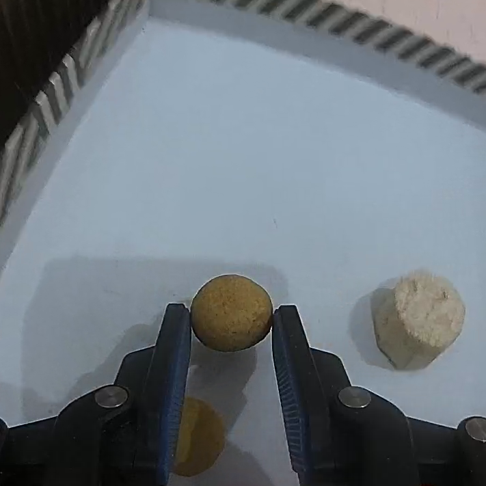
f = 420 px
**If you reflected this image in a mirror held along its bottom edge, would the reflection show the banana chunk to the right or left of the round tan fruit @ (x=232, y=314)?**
Right.

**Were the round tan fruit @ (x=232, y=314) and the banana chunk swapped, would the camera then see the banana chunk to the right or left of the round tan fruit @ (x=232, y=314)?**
Left.

